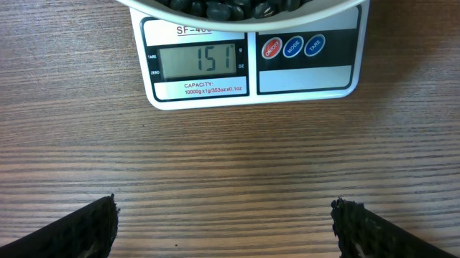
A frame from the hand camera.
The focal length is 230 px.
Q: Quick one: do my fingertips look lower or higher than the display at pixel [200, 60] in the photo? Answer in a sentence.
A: The fingertips are lower in the photo.
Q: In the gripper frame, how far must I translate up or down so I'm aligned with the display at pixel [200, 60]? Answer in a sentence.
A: The gripper should go 1.8 inches up.
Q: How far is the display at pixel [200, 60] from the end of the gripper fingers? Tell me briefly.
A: Roughly 4.1 inches.
